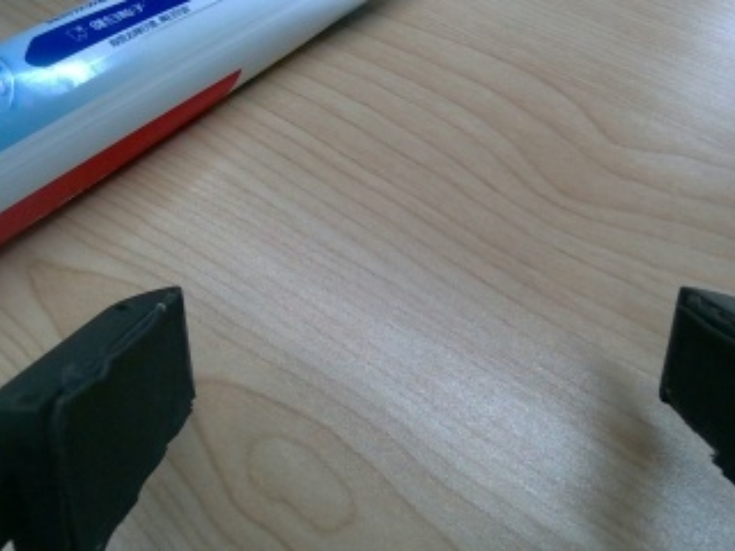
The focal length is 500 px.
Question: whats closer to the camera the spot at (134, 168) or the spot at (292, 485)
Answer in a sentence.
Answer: Comparing the spot at (134, 168) with the spot at (292, 485), the nearer to the camera is the spot at (292, 485).

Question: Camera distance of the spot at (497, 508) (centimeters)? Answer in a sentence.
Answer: Along the camera's viewing axis, the spot at (497, 508) is 9.7 centimeters out.

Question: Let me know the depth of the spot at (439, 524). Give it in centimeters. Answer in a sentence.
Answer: From the viewpoint of this photo, the spot at (439, 524) is 9.7 centimeters away.

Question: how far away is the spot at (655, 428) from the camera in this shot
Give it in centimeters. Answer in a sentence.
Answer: From where the picture was taken, the spot at (655, 428) is about 10.3 centimeters away.

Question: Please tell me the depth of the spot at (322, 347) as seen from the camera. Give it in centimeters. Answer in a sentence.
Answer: The camera's distance to the spot at (322, 347) comes out to 11.5 centimeters.

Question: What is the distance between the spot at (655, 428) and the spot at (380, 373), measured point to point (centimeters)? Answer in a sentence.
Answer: The vector from the spot at (655, 428) to the spot at (380, 373) has a length of 5.9 centimeters.

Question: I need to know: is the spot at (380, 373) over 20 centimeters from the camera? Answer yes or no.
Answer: no

